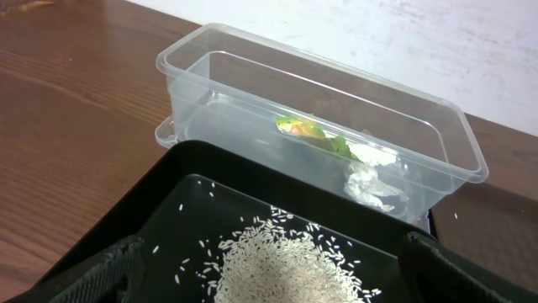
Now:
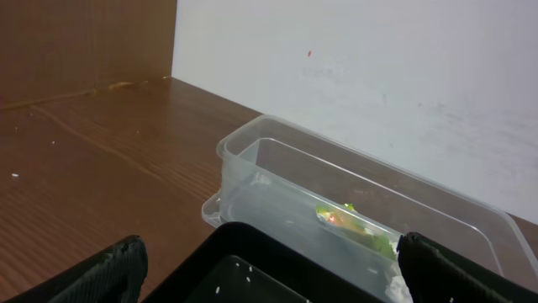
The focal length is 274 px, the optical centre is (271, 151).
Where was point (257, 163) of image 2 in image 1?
[211, 78]
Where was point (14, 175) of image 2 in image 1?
out of view
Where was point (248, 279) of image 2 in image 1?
[211, 194]
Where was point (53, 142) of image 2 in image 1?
out of view
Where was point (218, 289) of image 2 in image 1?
[181, 206]
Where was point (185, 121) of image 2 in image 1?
[126, 43]
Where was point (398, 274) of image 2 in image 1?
[355, 172]
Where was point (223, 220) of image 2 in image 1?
[179, 142]
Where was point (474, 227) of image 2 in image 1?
[426, 122]
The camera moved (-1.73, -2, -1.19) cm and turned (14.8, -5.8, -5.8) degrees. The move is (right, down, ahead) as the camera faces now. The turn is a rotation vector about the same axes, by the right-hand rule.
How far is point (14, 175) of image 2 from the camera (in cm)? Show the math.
Match in image 1: out of view, so can't triangulate
Depth ≈ 31.9 cm
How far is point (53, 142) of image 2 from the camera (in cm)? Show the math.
Match in image 1: out of view, so can't triangulate
Depth ≈ 38.6 cm
